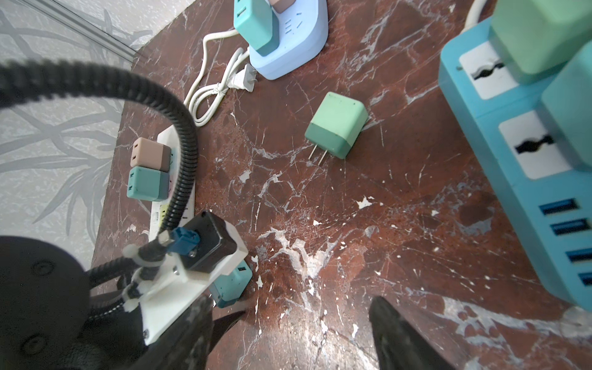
The left/right gap between the gripper fingers and the blue power strip at (512,153) measures 13 centimetres to the right.
The blue power strip at (512,153) lies ahead of the gripper tips, along the gripper axis, by 5 centimetres.
